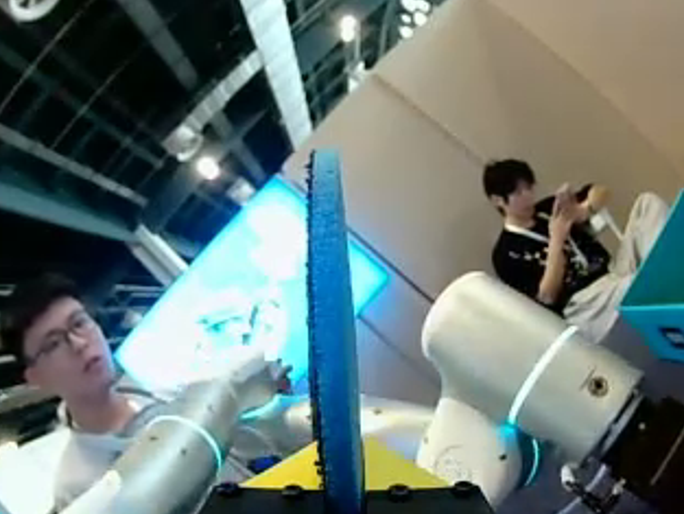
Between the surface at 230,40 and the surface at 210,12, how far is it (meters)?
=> 0.67
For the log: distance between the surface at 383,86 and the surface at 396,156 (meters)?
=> 0.35
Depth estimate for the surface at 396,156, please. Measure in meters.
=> 2.07
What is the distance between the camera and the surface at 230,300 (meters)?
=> 1.83
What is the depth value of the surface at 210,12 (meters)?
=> 5.90
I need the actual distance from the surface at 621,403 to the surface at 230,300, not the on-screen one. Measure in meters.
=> 1.68
